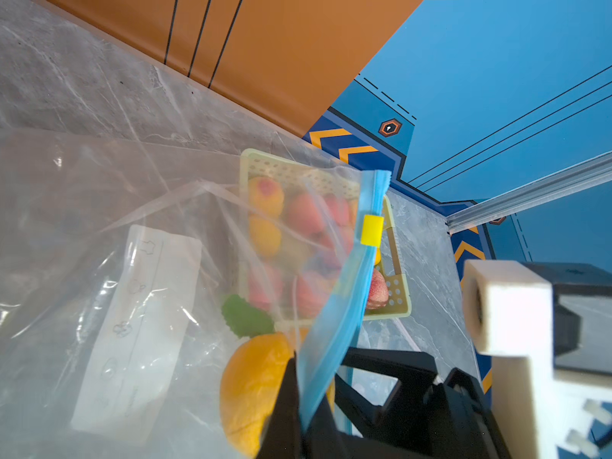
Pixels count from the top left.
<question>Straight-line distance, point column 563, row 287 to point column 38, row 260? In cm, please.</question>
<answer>38.2cm</answer>
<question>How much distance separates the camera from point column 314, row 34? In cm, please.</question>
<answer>37.8cm</answer>
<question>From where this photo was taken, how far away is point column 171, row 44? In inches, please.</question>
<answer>15.5in</answer>
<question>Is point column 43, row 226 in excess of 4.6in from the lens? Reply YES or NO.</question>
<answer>YES</answer>
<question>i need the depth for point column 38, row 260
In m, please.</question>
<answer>0.249m</answer>
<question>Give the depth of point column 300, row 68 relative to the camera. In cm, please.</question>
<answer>42.6cm</answer>
